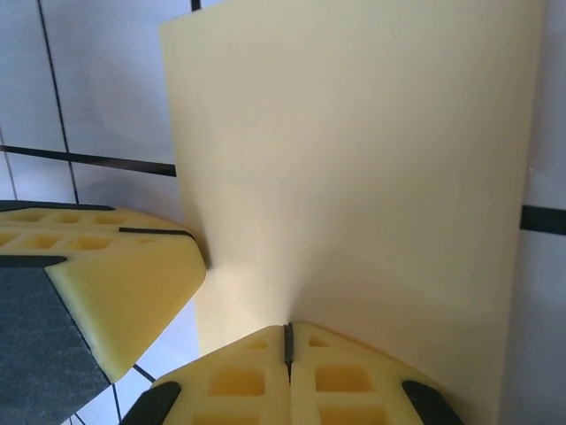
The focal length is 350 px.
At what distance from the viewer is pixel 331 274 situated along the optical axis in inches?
3.25

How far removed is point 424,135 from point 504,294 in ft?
0.102

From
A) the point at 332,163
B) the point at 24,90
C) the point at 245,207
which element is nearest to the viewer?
the point at 332,163

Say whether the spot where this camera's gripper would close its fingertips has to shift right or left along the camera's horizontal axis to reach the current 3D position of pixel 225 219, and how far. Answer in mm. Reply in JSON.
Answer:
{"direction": "left", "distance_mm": 19}

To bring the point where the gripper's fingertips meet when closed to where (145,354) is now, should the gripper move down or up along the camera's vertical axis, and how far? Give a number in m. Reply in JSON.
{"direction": "down", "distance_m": 0.029}

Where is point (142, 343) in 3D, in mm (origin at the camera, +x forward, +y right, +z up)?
(96, -39, -35)

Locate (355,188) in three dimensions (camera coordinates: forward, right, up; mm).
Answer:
(73, 15, 6)

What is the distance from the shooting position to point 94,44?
0.407 ft

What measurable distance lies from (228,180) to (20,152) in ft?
0.581

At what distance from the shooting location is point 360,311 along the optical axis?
0.080 metres

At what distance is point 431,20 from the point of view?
2.25 inches

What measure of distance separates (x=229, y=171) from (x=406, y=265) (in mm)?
52

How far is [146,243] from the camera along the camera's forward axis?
98 millimetres

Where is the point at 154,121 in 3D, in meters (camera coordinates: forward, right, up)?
(0.112, -0.041, 0.030)

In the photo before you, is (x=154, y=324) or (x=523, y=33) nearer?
(x=523, y=33)

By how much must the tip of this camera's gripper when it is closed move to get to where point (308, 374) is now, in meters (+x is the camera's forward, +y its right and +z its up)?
(-0.027, 0.003, 0.004)

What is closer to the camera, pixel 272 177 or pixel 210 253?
pixel 272 177

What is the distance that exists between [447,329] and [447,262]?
0.046ft

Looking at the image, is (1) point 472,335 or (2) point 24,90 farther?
(2) point 24,90

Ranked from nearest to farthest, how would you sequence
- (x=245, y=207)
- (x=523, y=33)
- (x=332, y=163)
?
(x=523, y=33), (x=332, y=163), (x=245, y=207)

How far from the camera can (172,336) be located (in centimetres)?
13.9

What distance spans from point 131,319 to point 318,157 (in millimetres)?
64

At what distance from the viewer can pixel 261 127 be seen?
3.34 inches

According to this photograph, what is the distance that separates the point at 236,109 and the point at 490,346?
0.249 feet

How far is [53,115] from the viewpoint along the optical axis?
161 mm

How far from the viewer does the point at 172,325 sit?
13.8cm

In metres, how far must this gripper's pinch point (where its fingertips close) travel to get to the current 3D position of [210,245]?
0.039
